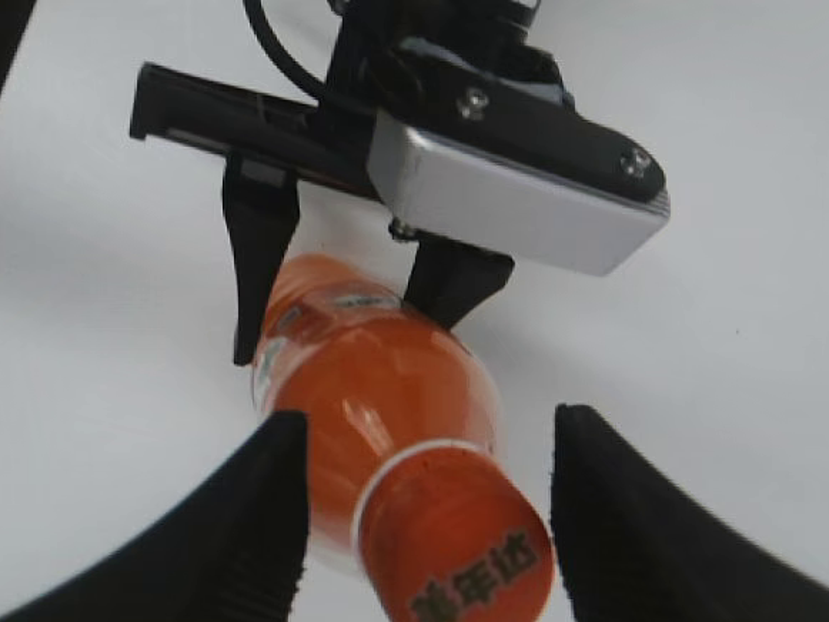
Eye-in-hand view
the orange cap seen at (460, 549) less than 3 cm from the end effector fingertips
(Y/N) Y
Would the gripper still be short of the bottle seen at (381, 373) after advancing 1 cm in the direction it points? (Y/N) Y
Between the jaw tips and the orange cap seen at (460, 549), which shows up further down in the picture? In the picture, the orange cap seen at (460, 549) appears further down.
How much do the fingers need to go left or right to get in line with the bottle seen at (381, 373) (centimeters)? 1.1 cm to the left, roughly.
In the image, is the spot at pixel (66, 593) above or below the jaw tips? The spot at pixel (66, 593) appears below the jaw tips in the image.
